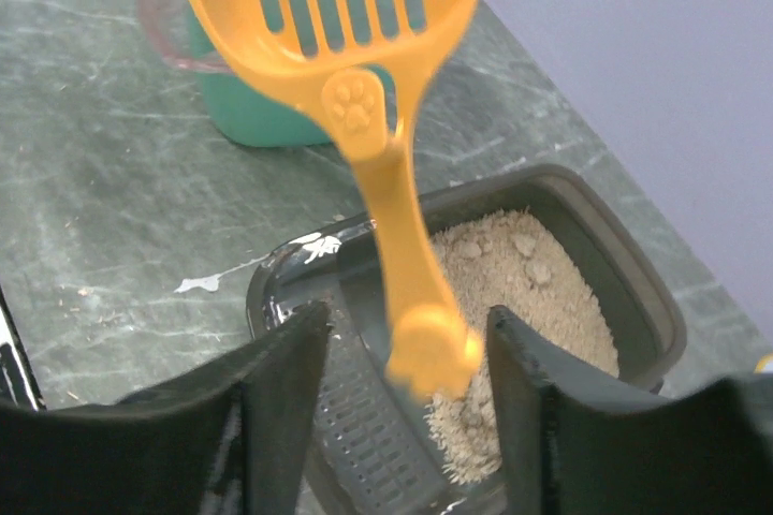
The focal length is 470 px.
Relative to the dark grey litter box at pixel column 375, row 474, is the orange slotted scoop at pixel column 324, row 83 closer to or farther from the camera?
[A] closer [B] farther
A
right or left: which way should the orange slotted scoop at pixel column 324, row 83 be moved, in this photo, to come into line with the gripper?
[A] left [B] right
B
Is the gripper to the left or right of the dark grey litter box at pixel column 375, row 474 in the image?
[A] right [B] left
A
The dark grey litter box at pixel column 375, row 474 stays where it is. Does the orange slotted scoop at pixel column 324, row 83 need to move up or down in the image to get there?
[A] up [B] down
B
